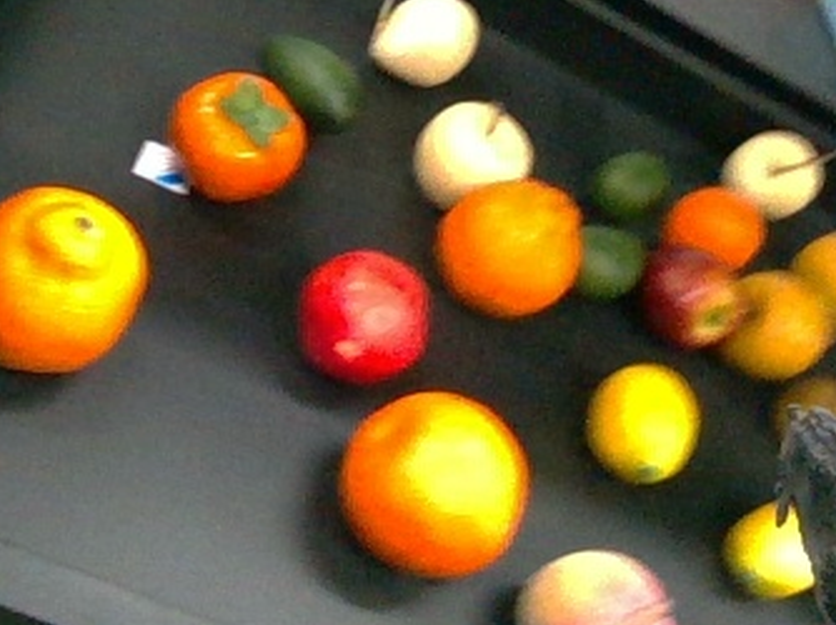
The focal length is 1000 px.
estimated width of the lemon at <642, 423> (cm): 8
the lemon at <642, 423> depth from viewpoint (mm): 653
